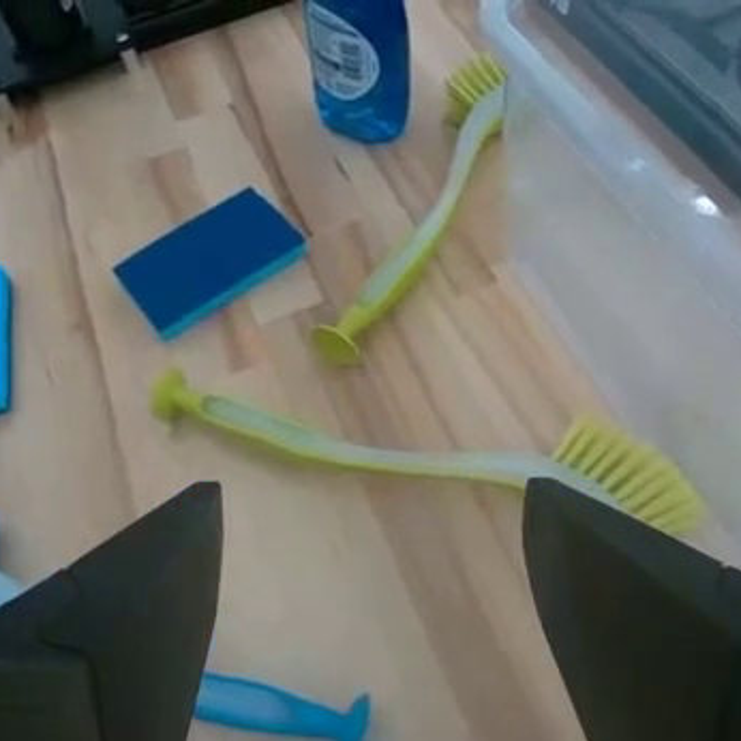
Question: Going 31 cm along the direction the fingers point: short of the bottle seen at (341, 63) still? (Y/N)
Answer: Y.

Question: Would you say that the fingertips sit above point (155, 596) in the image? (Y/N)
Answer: Y.

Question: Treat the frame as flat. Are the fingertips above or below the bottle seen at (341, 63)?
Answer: Below.

